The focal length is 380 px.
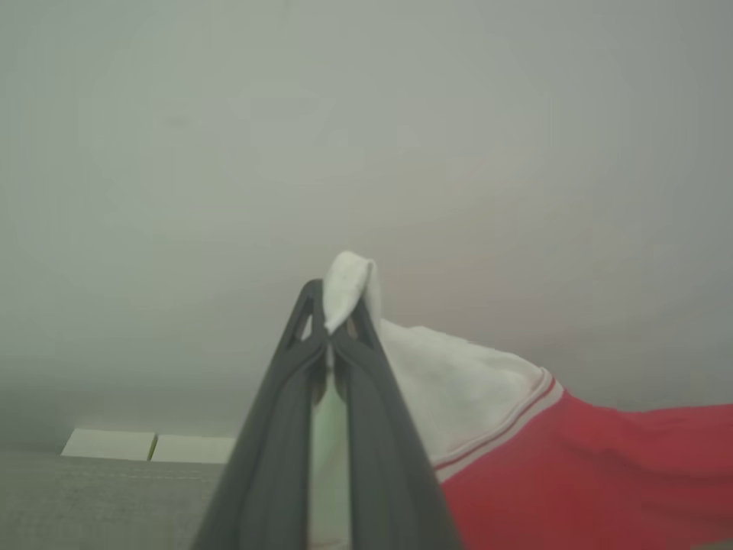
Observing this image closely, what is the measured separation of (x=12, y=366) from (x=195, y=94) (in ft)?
1.111

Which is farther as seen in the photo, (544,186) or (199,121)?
(544,186)

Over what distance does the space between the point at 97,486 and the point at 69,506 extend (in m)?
0.017

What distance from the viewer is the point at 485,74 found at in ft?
0.757

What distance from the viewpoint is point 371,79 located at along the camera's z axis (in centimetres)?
22.7

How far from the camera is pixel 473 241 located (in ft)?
0.967

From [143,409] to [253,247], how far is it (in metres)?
0.239

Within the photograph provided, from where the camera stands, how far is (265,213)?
272 millimetres

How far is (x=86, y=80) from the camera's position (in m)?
0.216

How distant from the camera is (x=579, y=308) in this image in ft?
1.114

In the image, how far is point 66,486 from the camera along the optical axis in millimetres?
204

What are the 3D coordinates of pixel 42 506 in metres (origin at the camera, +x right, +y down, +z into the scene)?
(-0.176, 0.126, 0.191)

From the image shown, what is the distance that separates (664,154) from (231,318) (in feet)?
1.162

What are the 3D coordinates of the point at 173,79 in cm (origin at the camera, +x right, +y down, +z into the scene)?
(-11.9, -12.1, 22.0)

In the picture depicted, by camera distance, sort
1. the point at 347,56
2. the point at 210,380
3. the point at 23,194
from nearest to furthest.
1. the point at 347,56
2. the point at 23,194
3. the point at 210,380

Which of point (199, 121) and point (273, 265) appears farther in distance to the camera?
point (273, 265)

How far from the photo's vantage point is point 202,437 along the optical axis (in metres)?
0.420
